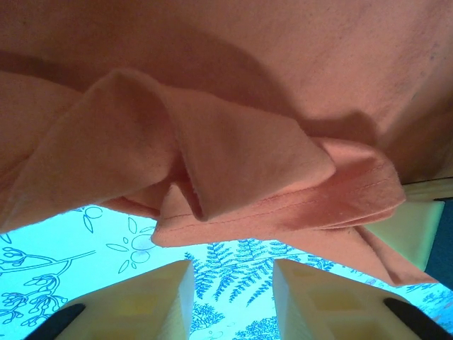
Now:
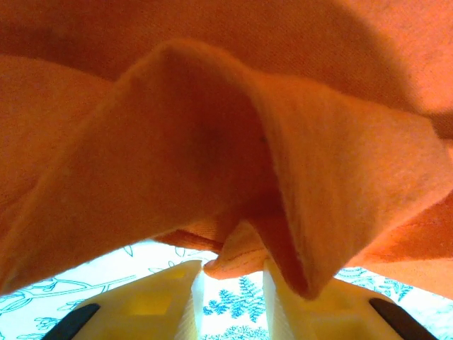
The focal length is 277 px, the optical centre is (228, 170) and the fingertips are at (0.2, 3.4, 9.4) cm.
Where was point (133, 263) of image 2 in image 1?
[93, 238]
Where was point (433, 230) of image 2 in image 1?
[325, 205]
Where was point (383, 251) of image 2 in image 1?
[290, 222]
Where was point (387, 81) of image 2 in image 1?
[277, 96]
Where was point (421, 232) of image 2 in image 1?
[317, 207]
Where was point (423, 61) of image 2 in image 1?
[299, 83]
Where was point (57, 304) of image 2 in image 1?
[24, 279]
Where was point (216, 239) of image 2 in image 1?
[156, 206]
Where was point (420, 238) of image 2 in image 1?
[316, 211]
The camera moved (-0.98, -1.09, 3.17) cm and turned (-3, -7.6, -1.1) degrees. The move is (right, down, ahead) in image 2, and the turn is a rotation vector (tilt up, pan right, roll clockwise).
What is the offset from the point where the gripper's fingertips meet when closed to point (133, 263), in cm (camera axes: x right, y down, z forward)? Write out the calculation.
In image 1: (93, 238)
Lens distortion: small
With the camera's turn undone = (93, 238) rotated by (3, 7.6, 1.1) degrees = (136, 218)
Shift in y = 218 - 263 = -45 px
Pixels from centre = 218 - 170 = 48 px
Depth = (focal length * move down - pixels from centre * move ahead) / shift = (277 * (-1.09) - 48 * 3.17) / (-45) = (-301.93 - 152.16) / (-45) = -454.09 / (-45) = 10.1 cm
Right of the camera = (x - centre x) * depth / focal length = (133 - 228) * 10.1 / 277 = -3.5 cm
Down from the camera = (y - centre y) * depth / focal length = (263 - 170) * 10.1 / 277 = 3.4 cm
Offset = (right, down, depth) - fingertips = (-3.5, 3.4, 10.1) - (0.2, 3.4, 9.4) = (-3.7, 0.0, 0.7) cm
If I closed now, would that point be between the fingertips? maybe
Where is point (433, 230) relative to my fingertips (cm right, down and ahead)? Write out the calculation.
In image 1: (325, 205)
Lens distortion: small
With the camera's turn undone = (325, 205) rotated by (3, 7.6, 1.1) degrees = (367, 194)
Shift in x = 367 - 433 = -66 px
Pixels from centre = 367 - 228 = 139 px
Depth = (focal length * move right - pixels from centre * move ahead) / shift = (277 * (-0.98) - 139 * 3.17) / (-66) = (-271.46 - 440.63) / (-66) = -712.09 / (-66) = 10.8 cm
Right of the camera = (x - centre x) * depth / focal length = (433 - 228) * 10.8 / 277 = 8.0 cm
Down from the camera = (y - centre y) * depth / focal length = (230 - 170) * 10.8 / 277 = 2.3 cm
Offset = (right, down, depth) - fingertips = (8.0, 2.3, 10.8) - (0.2, 3.4, 9.4) = (7.8, -1.1, 1.4) cm
If I closed now, would that point be between the fingertips? no
